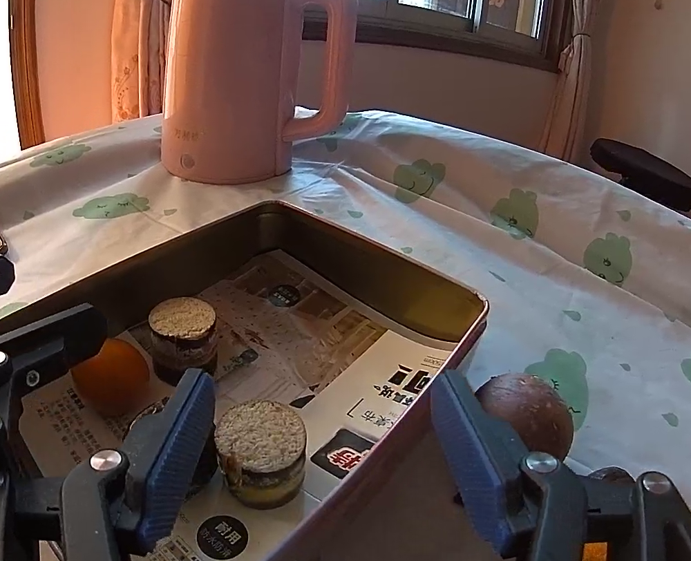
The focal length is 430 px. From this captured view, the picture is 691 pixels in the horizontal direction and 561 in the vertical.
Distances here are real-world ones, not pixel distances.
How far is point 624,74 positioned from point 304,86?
1933 mm

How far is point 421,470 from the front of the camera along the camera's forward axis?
16.9cm

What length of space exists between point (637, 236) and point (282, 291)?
0.301m

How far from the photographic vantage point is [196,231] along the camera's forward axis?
219 millimetres

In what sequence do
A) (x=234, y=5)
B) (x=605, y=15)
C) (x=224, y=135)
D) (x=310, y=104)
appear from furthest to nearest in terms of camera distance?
1. (x=605, y=15)
2. (x=310, y=104)
3. (x=224, y=135)
4. (x=234, y=5)

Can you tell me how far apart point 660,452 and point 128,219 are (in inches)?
15.93

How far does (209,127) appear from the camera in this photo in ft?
1.163

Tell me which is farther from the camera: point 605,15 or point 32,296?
point 605,15

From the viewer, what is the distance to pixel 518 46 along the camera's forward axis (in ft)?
5.635

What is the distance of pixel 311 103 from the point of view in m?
1.220

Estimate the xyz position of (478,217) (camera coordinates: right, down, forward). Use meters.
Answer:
(0.115, -0.053, 0.349)

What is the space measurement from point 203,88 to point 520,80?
1888 mm

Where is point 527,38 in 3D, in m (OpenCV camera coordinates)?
(0.938, -1.202, 1.743)

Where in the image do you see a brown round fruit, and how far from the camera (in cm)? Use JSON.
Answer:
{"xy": [527, 415], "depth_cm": 14.6}

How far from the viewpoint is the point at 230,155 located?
37.1cm

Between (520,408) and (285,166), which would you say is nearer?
(520,408)

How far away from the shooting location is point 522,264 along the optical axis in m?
0.312

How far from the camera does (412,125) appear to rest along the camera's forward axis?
1.358ft
